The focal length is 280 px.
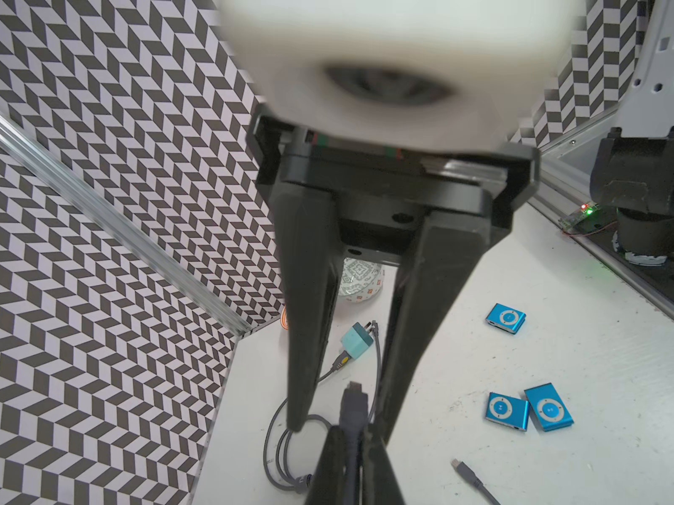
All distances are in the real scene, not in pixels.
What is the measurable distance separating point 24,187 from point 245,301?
441 mm

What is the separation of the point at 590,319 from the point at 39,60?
83.3cm

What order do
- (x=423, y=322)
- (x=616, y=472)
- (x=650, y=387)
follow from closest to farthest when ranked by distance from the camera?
(x=423, y=322) < (x=616, y=472) < (x=650, y=387)

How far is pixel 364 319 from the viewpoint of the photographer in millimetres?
517

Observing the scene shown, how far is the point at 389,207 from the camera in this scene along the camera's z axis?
0.09 m

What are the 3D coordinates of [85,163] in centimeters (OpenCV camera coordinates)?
(-46.4, -15.1, 54.1)

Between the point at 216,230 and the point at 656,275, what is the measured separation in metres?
0.70

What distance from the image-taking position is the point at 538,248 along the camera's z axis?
16.64 inches

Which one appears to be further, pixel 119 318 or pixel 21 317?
pixel 119 318

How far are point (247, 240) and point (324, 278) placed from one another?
1.931 feet

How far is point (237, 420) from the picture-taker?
0.53 m

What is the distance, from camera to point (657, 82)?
23.1cm

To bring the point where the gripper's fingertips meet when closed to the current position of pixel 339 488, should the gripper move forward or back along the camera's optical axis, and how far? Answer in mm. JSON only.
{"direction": "back", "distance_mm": 30}

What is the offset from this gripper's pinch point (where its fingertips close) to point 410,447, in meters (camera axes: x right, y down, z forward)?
(0.088, 0.168, 0.241)

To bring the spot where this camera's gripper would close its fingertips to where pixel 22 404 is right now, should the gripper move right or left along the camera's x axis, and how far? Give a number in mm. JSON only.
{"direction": "left", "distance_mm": 412}

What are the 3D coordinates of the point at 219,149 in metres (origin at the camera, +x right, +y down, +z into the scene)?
(-0.217, -0.176, 0.540)

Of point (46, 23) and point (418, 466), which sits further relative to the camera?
point (46, 23)

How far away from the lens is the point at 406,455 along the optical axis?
32.9 cm

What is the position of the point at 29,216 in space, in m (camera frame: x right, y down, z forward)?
(-0.500, -0.053, 0.473)

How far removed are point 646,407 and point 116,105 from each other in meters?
0.79

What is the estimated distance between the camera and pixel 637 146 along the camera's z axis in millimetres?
253

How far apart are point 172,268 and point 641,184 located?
2.469 feet

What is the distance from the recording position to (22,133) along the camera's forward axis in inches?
19.62

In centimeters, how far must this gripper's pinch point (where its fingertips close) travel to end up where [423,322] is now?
4.4

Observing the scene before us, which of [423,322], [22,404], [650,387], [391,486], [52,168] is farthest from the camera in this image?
[52,168]

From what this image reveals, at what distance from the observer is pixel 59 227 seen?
0.50m

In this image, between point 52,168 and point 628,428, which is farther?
point 52,168
